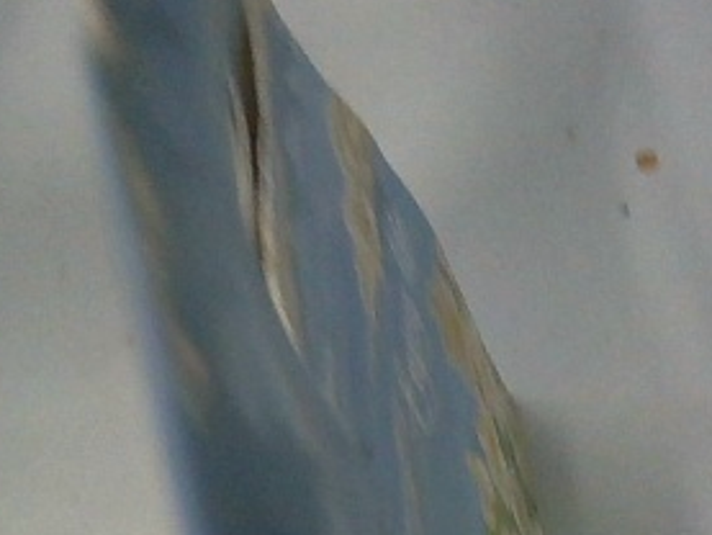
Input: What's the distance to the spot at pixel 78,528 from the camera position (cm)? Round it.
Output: 21 cm
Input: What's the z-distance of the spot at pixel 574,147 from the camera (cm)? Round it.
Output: 25 cm
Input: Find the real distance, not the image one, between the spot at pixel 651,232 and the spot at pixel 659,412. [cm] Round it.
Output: 5 cm
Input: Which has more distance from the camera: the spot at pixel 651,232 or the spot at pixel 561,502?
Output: the spot at pixel 651,232
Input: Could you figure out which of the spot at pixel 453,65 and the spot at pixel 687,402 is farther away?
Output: the spot at pixel 453,65
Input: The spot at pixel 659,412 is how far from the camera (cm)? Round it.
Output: 21 cm
